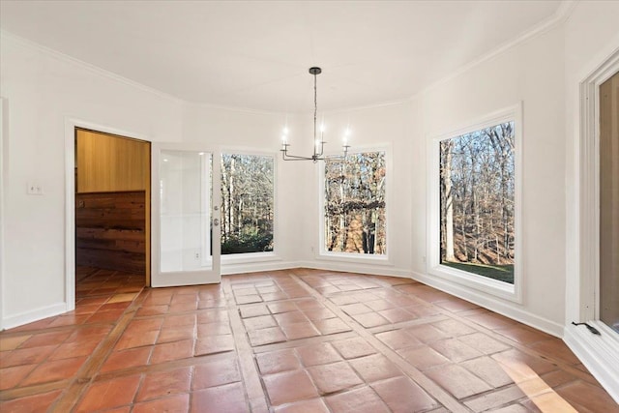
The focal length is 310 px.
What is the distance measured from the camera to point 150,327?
9.10ft

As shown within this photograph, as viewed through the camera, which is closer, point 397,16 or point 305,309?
point 397,16

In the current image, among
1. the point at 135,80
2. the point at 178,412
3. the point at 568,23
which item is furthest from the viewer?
the point at 135,80

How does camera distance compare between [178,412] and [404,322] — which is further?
[404,322]

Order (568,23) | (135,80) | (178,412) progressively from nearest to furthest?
(178,412) → (568,23) → (135,80)

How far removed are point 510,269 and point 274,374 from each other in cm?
259

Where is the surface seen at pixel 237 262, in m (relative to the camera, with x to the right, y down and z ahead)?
(-1.13, 0.88, 4.87)

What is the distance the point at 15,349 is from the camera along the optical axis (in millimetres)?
2357

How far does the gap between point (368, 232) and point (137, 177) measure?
3.57 metres

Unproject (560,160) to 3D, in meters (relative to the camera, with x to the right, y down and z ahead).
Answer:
(2.03, -0.38, 2.51)

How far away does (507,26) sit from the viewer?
2.63 m

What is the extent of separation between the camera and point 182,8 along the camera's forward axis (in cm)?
236

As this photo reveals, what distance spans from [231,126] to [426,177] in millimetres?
2990

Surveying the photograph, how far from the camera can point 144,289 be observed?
3.99 m

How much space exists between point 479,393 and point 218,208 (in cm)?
356

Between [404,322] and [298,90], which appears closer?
[404,322]

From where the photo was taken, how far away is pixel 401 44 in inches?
115

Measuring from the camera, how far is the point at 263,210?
5172 millimetres

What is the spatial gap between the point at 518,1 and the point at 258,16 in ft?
6.47

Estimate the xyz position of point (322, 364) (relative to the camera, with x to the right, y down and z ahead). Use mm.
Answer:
(91, 1094, 2146)

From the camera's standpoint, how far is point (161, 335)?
103 inches

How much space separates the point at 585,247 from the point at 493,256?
1153mm

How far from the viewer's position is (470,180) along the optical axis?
366 cm
